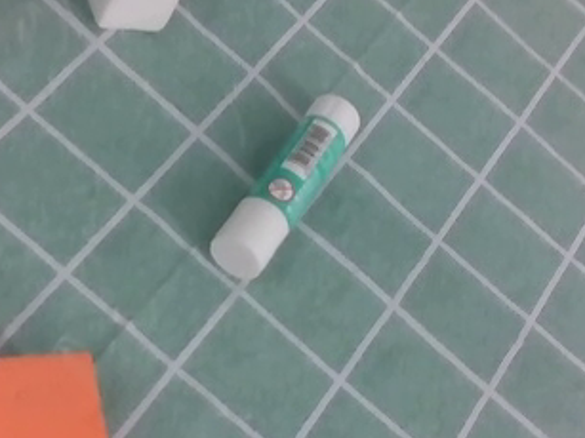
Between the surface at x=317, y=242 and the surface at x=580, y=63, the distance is 18 cm.
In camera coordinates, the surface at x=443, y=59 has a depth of 50 cm.
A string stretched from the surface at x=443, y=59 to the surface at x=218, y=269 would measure 16 cm.
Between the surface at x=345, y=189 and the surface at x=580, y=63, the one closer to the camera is the surface at x=345, y=189.
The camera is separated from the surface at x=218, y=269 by 40 cm.
